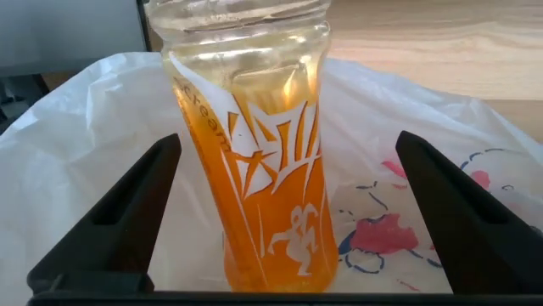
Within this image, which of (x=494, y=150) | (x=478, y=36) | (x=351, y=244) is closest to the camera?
(x=494, y=150)

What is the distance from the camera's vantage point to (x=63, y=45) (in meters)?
0.438

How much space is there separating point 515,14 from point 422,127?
275 mm

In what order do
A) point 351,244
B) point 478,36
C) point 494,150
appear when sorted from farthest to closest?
1. point 478,36
2. point 351,244
3. point 494,150

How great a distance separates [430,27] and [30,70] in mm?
615

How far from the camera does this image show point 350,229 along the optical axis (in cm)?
21.5

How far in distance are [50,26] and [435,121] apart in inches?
21.18

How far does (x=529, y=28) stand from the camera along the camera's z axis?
32.1 cm

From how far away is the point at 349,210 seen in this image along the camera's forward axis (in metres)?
0.230

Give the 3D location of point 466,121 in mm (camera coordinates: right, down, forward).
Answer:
(115, -19, 163)

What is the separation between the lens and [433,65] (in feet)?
1.239

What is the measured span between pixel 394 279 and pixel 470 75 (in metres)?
0.322

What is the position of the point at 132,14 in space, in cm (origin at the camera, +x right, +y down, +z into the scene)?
(-20.5, -20.6, 40.7)

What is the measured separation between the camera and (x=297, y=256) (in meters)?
0.137

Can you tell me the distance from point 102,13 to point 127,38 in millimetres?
47

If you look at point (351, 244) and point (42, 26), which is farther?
point (42, 26)

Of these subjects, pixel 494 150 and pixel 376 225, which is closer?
pixel 494 150

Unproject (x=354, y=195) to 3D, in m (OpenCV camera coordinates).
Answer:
(0.072, 0.036, 0.241)

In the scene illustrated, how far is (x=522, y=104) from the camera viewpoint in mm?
344

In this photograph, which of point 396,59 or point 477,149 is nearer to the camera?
point 477,149

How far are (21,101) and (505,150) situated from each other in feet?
2.231

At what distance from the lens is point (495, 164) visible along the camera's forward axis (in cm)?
15.7

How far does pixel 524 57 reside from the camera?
13.20 inches
